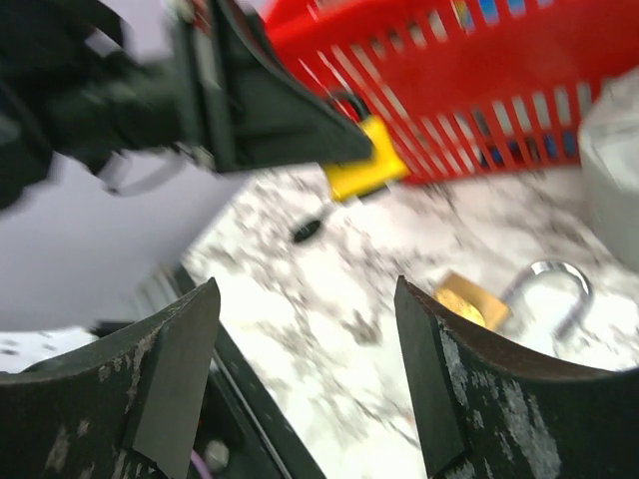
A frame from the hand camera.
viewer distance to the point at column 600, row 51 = 261 mm
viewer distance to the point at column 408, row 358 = 123 mm
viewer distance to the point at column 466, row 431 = 75 mm
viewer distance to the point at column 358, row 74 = 328 mm
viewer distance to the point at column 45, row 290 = 611 mm
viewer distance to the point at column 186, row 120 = 207 mm
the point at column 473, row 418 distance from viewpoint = 71 mm
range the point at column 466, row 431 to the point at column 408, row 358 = 49 mm
